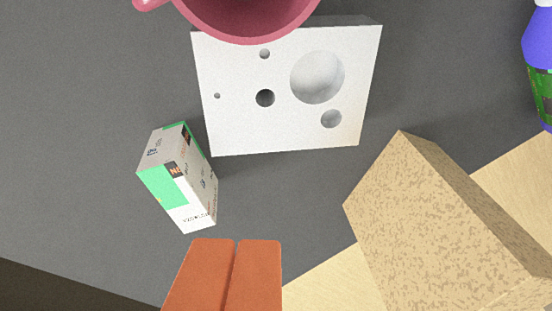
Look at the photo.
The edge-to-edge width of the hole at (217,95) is 0.5 cm.
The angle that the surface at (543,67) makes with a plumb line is 18 degrees.
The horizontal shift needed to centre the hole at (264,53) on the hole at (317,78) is 4.6 cm.
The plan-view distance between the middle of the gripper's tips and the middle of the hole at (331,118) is 9.2 cm.
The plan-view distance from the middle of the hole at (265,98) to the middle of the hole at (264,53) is 3.5 cm.
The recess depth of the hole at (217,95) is 0.4 cm.
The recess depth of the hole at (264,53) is 0.7 cm.
